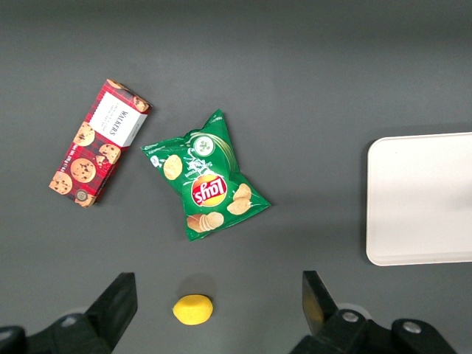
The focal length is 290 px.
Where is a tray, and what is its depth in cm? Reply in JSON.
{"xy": [420, 173], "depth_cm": 54.2}
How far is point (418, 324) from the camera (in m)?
0.093
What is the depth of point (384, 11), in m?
0.493
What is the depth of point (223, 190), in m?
0.506
